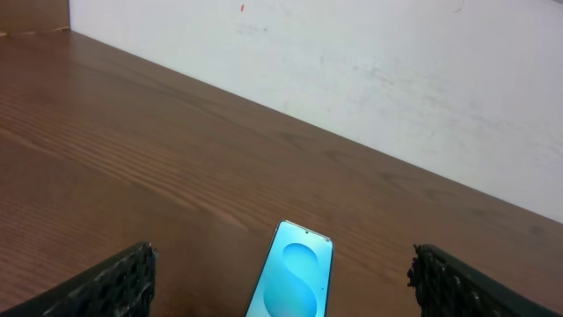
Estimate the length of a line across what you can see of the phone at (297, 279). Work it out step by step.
True size ≈ 6.8 cm
Opposite edges: (263, 267), (327, 291)
Size in pixels = sqrt((327 - 263)^2 + (291 - 267)^2) = 68 px
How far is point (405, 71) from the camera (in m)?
0.55
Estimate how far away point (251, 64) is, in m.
0.58
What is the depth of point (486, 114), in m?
0.56
